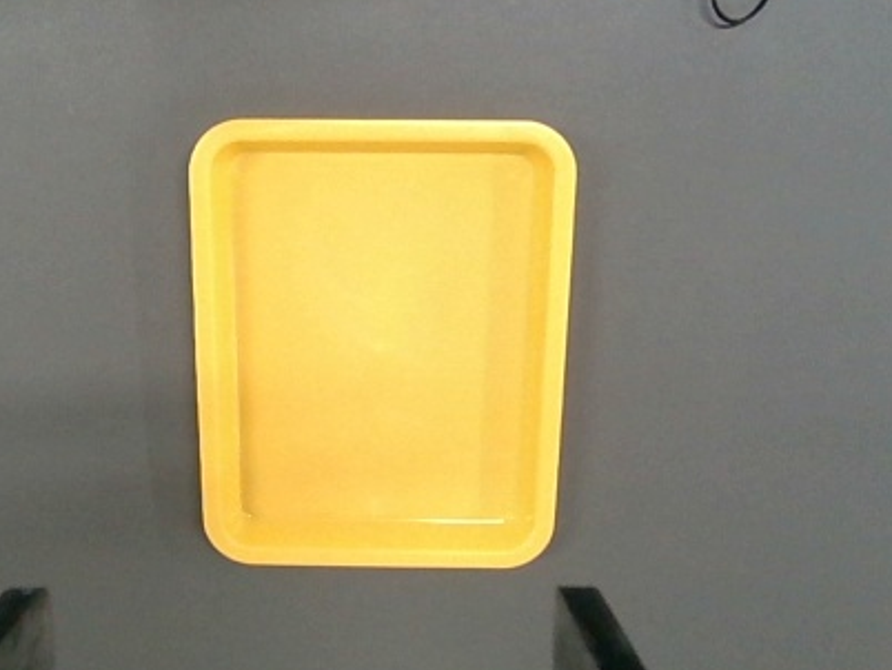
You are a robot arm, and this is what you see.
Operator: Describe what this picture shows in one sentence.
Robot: An empty yellow rectangular tray with rounded corners sits on a plain grey surface, with dark gripper fingers at the bottom edge and part of a thin black loop at the top right.
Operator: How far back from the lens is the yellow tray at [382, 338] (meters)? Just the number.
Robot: 0.643
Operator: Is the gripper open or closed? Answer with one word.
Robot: Open
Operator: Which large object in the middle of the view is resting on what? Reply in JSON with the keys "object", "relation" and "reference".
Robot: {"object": "yellow tray", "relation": "on", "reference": "grey surface"}
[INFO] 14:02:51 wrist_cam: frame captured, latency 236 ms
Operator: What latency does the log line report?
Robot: 236 ms
